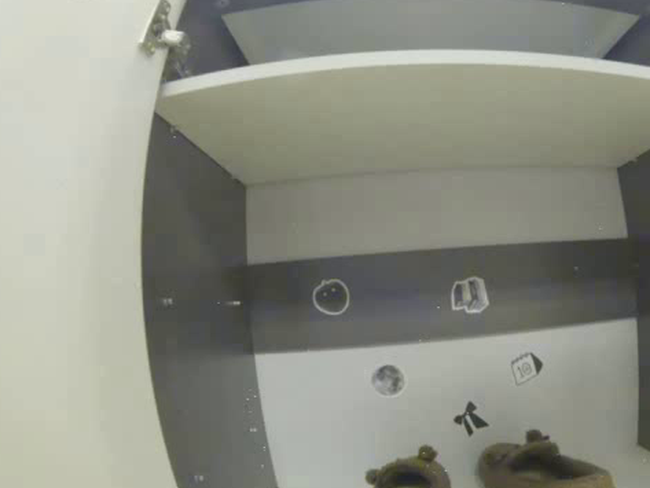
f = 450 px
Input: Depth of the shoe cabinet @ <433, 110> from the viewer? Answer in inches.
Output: 14.8 inches
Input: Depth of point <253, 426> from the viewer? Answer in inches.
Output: 18.4 inches
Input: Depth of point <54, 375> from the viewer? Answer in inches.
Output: 6.9 inches
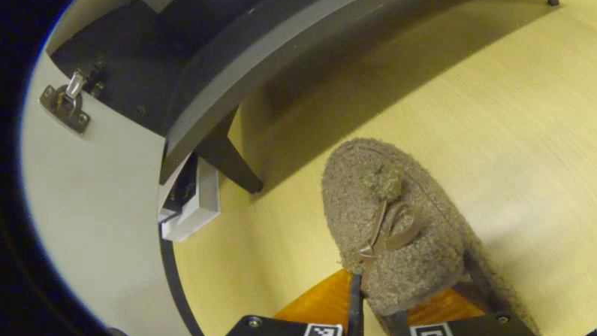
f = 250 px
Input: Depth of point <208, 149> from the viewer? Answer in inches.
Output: 8.7 inches
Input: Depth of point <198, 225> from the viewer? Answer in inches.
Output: 13.8 inches
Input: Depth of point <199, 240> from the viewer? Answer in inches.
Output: 13.5 inches
